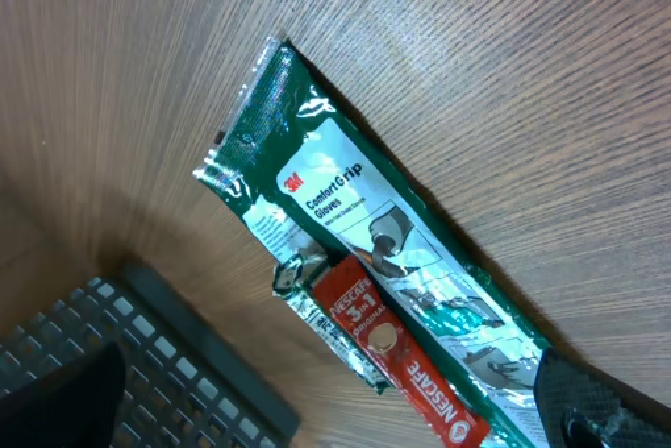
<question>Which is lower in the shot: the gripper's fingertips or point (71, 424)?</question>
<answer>In the shot, point (71, 424) appears lower than the gripper's fingertips.</answer>
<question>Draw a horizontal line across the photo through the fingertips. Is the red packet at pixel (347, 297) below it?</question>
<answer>No.</answer>
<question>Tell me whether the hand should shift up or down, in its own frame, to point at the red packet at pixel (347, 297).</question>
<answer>You'd move down.</answer>
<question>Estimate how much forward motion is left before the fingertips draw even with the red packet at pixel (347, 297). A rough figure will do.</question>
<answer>0.13 metres ahead.</answer>
